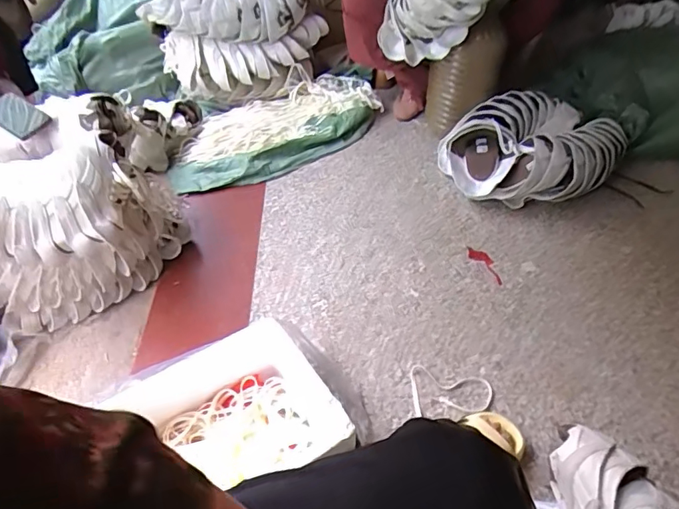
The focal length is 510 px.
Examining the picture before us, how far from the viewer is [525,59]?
1383 mm

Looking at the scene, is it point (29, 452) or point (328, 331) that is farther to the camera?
point (328, 331)

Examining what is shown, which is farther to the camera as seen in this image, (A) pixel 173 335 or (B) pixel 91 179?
(A) pixel 173 335

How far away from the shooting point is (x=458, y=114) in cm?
143.4

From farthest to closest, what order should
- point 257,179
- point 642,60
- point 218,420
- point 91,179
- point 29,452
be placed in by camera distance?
point 642,60 → point 257,179 → point 91,179 → point 218,420 → point 29,452

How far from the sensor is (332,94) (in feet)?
4.95

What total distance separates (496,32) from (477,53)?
2.58 inches

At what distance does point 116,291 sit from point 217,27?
2.495ft

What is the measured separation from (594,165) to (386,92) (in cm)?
69.3

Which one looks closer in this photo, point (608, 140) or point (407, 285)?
point (407, 285)

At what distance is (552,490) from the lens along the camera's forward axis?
31.85 inches

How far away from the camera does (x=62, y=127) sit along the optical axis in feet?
3.43

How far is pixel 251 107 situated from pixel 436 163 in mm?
591

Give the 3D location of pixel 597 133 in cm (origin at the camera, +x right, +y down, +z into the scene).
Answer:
(64.5, -30.3, 126.5)

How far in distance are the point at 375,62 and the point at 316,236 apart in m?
0.65

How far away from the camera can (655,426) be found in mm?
886

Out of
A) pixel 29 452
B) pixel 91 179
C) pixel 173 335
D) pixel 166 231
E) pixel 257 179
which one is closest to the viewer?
pixel 29 452

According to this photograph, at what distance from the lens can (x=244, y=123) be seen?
152.5 cm

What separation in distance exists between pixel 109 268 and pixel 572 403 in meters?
0.95

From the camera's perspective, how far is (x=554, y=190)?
1216 mm

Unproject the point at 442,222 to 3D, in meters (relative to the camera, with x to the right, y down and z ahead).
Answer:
(0.254, -0.079, 1.247)

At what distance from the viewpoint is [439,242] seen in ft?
3.95

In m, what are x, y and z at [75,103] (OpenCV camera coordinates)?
(-0.545, -0.311, 1.044)
